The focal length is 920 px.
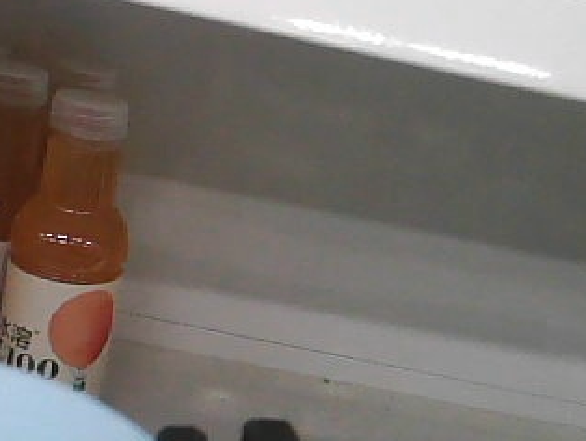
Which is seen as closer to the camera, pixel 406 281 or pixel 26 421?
pixel 26 421

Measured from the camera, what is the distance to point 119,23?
581 mm

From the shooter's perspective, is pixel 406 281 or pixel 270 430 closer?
pixel 270 430

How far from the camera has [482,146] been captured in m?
0.639

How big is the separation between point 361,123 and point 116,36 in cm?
17.2

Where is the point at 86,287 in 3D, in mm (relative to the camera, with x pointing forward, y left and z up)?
(473, 109, -35)

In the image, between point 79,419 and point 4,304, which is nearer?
point 79,419

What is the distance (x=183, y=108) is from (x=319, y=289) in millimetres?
166

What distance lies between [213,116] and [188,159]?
0.035 meters

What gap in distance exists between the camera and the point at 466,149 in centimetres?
63.8

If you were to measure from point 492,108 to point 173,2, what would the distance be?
0.423m

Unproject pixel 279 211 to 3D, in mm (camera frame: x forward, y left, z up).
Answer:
(641, 9, 6)

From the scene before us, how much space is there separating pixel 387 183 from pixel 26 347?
275 millimetres

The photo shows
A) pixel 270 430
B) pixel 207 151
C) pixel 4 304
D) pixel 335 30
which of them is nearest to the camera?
pixel 270 430

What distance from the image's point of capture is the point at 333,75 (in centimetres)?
60.7

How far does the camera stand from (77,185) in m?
0.454

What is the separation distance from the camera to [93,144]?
17.46 inches

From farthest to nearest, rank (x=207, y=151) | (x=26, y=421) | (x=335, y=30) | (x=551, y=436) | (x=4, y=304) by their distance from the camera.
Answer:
(x=551, y=436) > (x=207, y=151) > (x=4, y=304) > (x=335, y=30) > (x=26, y=421)

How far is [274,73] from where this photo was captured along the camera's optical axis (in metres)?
0.603

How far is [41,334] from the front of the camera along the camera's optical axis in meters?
0.490

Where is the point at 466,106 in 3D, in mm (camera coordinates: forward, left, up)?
(627, -115, 76)

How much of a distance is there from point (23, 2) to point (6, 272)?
187 mm

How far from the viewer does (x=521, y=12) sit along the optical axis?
258 millimetres
